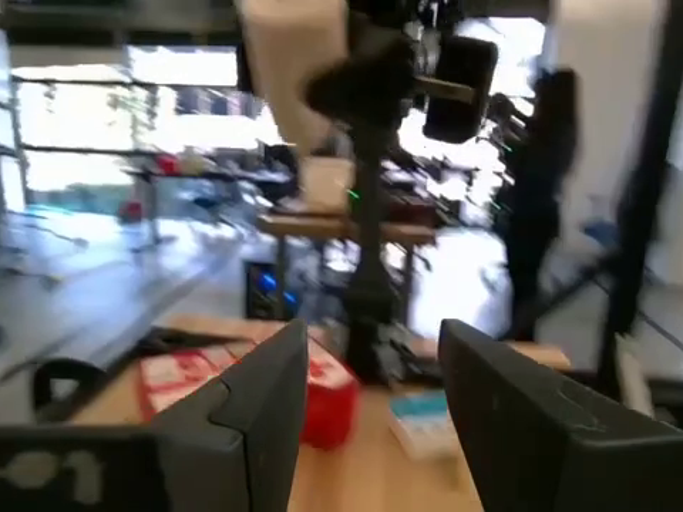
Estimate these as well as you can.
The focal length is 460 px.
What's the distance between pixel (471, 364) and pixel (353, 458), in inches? The distance is about 20.7 inches.
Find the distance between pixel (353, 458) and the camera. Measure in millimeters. I'd estimate 559 millimeters.
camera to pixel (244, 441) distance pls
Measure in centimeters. That's 5.6 centimeters.
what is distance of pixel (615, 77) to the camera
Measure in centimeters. Pixel (615, 77) sits about 419.8 centimeters away.
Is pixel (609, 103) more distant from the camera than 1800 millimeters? yes
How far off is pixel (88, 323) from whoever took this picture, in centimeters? About 284.3 centimeters.
